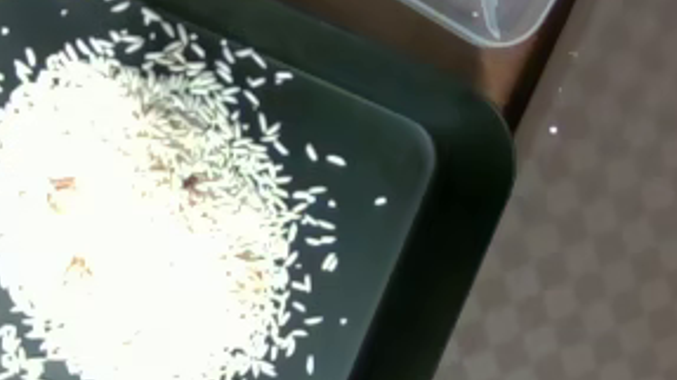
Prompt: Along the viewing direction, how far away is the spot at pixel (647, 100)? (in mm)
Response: Looks like 302 mm.

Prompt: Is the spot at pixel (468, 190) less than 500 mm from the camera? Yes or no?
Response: yes

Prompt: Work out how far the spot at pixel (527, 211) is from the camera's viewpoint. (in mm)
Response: About 292 mm.

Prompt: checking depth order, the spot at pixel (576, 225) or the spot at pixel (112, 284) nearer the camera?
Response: The spot at pixel (112, 284) is closer.

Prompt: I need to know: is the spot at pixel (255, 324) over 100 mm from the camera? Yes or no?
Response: yes

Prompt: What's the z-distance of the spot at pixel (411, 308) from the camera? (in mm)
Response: Estimated at 270 mm.

